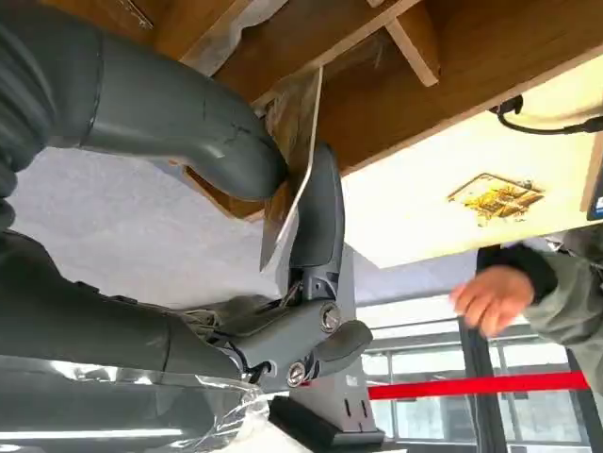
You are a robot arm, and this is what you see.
Give the depth of the spot at pixel (310, 419) relative to the camera.
Answer: approximately 107.7 cm
Give the depth of the spot at pixel (105, 219) relative to the camera.
Answer: approximately 212.1 cm
Give the depth of the spot at pixel (178, 253) relative to the camera.
Answer: approximately 251.3 cm
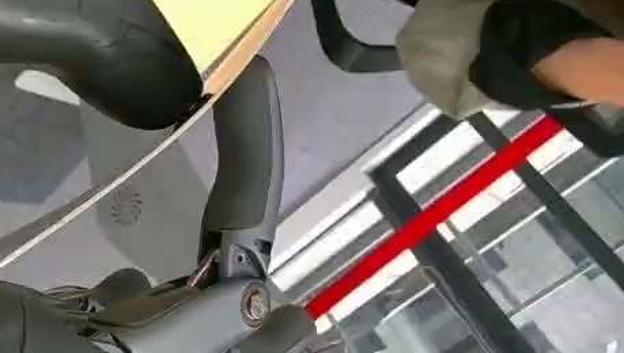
Give the depth of the spot at pixel (322, 105) relative to the camera.
Answer: approximately 257.9 cm
Give the depth of the spot at pixel (45, 202) relative to the camera.
Answer: approximately 193.9 cm
Give the depth of the spot at pixel (75, 163) relative to the camera.
Answer: approximately 185.6 cm
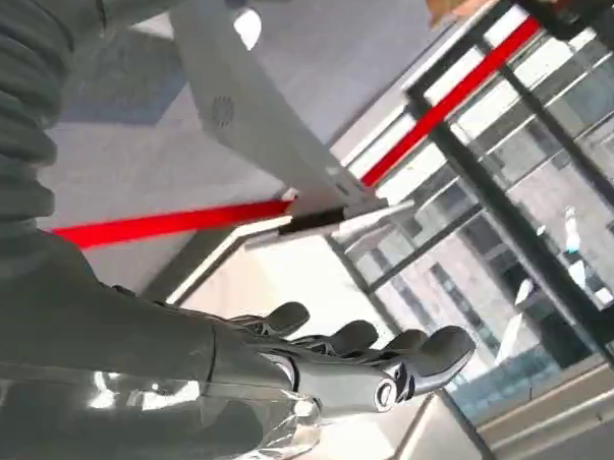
Give the depth of the spot at pixel (326, 7) relative to the camera.
Answer: approximately 203.5 cm
Give the depth of the spot at pixel (464, 153) relative to the camera.
Answer: approximately 321.6 cm
Give the depth of the spot at pixel (166, 166) relative to the camera.
Answer: approximately 238.3 cm
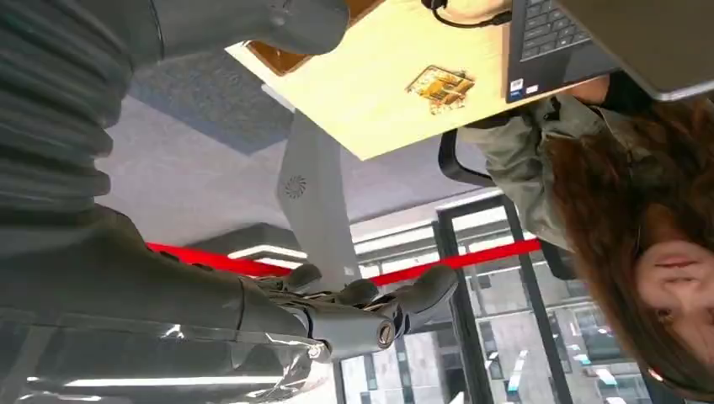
Give the depth of the spot at pixel (460, 79) relative to the camera.
Answer: approximately 50.0 cm
Give the depth of the spot at pixel (583, 146) relative to the camera.
Answer: approximately 65.7 cm
Give the depth of the spot at pixel (325, 62) relative to the camera.
Answer: approximately 43.6 cm
